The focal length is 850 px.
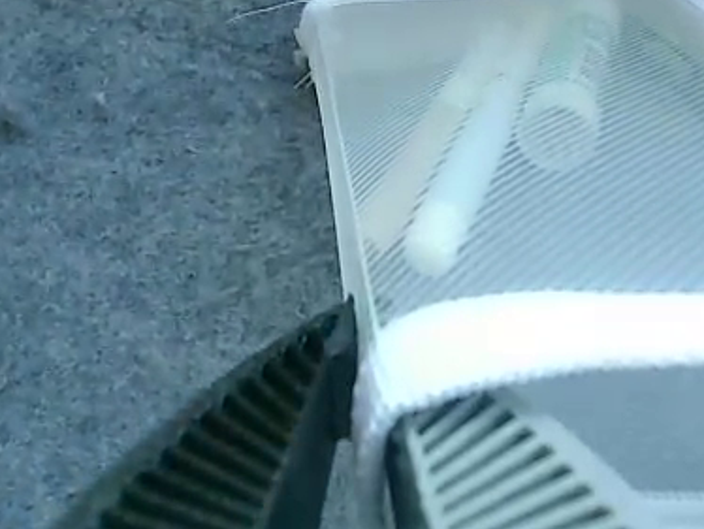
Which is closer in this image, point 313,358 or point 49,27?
point 313,358

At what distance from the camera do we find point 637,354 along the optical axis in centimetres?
11.2

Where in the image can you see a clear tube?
(569, 80)

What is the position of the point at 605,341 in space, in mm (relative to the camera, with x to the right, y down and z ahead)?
(33, 10, 112)

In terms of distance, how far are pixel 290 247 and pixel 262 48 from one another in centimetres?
7.1

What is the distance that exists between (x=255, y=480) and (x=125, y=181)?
205 millimetres

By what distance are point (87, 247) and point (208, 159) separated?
4.9 centimetres

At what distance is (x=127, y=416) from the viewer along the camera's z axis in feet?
0.902

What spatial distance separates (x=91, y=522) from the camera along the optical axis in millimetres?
93

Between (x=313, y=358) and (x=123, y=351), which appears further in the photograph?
(x=123, y=351)

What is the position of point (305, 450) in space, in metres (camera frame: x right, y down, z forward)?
(-0.006, 0.024, 0.113)

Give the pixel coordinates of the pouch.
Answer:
[686, 185]

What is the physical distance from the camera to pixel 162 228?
0.285m

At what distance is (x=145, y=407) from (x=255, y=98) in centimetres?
10.7

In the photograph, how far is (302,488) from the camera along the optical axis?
0.112 m

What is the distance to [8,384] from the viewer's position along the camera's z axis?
0.921 feet

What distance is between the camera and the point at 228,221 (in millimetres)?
283

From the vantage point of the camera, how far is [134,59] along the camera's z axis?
0.296 meters

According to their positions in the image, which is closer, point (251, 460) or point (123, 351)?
point (251, 460)
